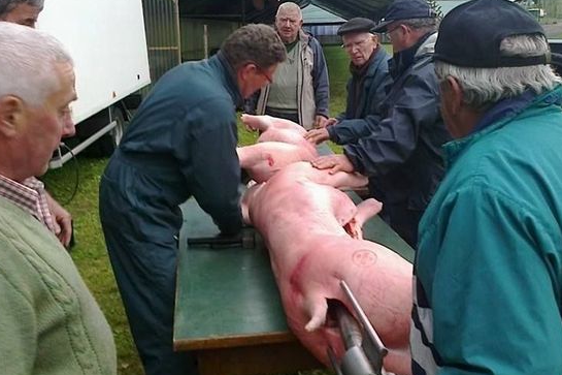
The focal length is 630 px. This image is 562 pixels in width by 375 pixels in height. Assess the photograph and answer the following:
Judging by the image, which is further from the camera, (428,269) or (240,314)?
(240,314)

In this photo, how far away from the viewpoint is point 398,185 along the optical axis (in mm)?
3844

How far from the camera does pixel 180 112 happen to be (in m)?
2.98

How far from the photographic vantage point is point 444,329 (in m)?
1.35

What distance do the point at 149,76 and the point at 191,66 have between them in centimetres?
854

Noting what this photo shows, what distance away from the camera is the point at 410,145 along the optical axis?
11.4 feet

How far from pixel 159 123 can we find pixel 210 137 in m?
0.30

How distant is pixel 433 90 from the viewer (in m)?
3.45

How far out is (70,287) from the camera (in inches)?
51.5

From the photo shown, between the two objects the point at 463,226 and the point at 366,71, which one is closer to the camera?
the point at 463,226

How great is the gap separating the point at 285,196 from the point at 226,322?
83cm

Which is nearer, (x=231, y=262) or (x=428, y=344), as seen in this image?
(x=428, y=344)

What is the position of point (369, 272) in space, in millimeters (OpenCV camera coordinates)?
(318, 303, 2269)

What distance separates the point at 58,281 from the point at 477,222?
0.85 meters

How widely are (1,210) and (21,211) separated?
73 mm

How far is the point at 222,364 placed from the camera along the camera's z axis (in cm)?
250

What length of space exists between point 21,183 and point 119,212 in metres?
1.71

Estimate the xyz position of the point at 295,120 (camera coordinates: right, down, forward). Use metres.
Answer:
(0.15, -0.70, 6.56)

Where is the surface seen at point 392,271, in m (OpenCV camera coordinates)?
(0.39, 0.30, 2.24)

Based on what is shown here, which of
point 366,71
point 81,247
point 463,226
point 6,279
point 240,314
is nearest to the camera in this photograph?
point 6,279

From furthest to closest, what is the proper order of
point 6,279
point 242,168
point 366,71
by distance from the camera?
1. point 366,71
2. point 242,168
3. point 6,279

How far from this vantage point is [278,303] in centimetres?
265

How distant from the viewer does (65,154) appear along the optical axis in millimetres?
7457
